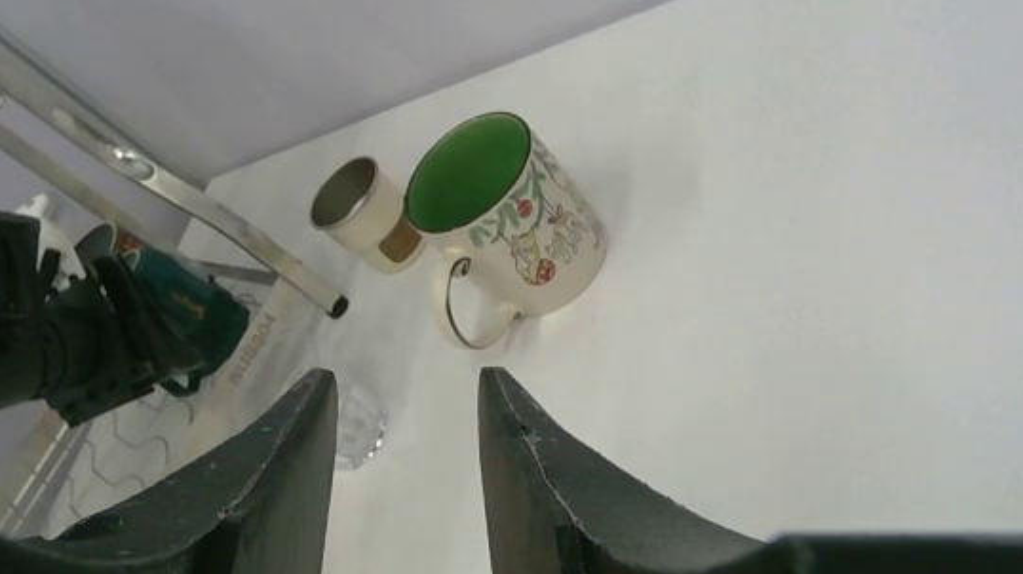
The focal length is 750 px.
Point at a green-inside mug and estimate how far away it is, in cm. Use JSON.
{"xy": [514, 221], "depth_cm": 46.7}
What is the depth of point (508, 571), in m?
0.10
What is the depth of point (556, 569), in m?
0.07
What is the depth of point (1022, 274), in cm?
35.5
